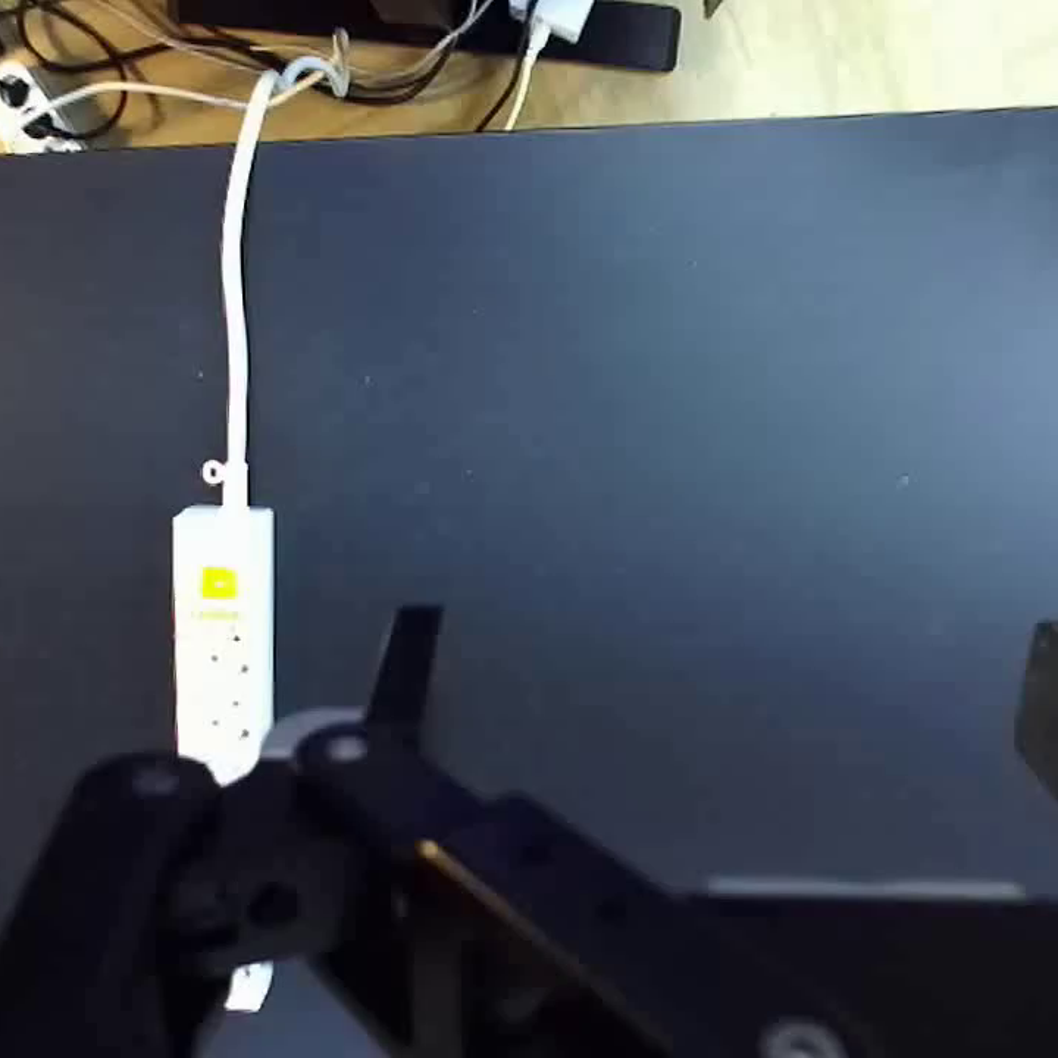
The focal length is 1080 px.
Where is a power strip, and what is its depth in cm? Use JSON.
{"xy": [221, 534], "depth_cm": 65.3}
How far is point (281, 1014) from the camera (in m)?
0.732
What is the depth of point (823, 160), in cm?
61.8
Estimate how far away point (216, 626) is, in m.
0.666
